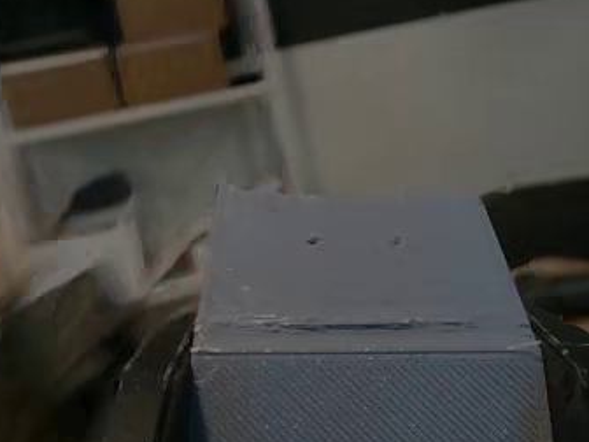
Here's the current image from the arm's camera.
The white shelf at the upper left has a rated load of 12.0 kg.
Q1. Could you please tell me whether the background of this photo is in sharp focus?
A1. No, it's blurry.

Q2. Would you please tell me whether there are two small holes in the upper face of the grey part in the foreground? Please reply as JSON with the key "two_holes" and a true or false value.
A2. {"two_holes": true}

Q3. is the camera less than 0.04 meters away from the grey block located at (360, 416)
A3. No

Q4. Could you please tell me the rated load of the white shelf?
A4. 12.0 kg

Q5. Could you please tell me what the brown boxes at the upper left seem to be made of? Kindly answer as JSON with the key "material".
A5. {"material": "cardboard"}

